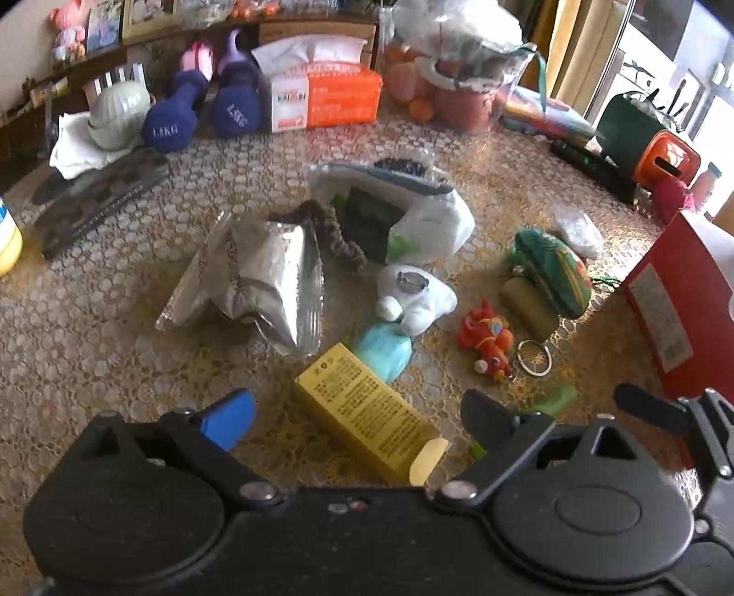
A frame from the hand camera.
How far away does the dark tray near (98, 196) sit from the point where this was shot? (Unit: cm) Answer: 22.9
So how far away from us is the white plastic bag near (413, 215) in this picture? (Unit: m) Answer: 0.205
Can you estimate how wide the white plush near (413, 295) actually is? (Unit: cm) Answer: 4.7
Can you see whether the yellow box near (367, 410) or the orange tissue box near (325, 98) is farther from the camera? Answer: orange tissue box
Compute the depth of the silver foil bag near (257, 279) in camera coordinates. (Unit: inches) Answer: 6.9
